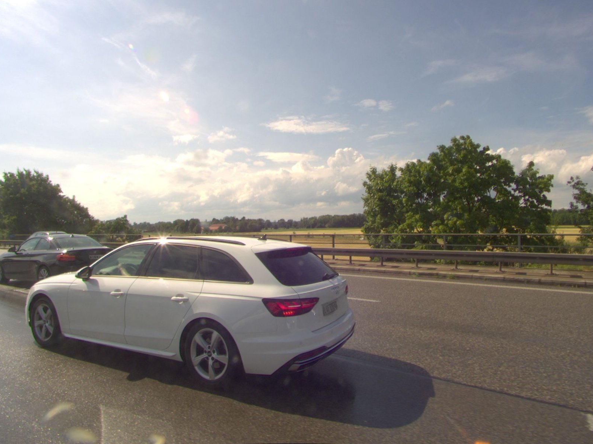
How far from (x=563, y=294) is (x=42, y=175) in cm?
5347

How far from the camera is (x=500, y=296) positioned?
8.30m

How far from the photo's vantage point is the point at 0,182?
43.4 m

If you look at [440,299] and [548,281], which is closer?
[440,299]

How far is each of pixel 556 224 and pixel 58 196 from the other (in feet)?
168

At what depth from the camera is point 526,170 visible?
20.4m

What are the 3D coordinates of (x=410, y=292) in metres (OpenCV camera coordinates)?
(2.75, 1.64, 8.83)

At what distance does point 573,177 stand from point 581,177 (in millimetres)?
540

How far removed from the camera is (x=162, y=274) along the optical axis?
155 inches

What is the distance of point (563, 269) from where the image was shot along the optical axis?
11864mm

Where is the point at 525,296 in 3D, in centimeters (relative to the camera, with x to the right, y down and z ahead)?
(514, 161, 824)

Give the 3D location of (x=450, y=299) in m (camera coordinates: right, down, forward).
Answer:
(3.33, 1.60, 7.89)

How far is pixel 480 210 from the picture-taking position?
62.4ft

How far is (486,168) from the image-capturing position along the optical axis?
63.8 feet

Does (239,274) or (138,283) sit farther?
(138,283)

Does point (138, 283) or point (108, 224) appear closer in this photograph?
point (138, 283)

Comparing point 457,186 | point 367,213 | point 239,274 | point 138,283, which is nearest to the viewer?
point 239,274

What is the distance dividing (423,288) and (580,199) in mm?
13222

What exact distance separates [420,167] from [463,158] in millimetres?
2085

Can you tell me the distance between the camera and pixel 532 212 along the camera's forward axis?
1940 centimetres

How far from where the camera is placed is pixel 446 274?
1183 centimetres

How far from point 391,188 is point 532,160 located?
25.1 ft

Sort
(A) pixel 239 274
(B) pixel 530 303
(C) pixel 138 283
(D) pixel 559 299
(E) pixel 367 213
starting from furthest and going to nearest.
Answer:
(E) pixel 367 213
(D) pixel 559 299
(B) pixel 530 303
(C) pixel 138 283
(A) pixel 239 274
